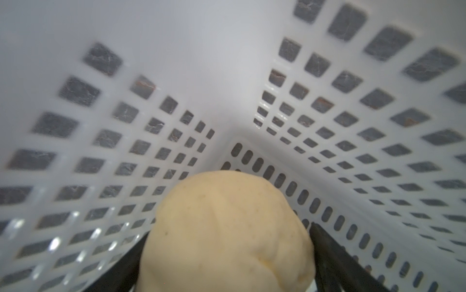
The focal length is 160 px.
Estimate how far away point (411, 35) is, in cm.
3.6
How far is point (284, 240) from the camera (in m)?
0.066
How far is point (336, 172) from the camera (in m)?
0.100
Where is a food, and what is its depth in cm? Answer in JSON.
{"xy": [228, 240], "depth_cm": 5.8}
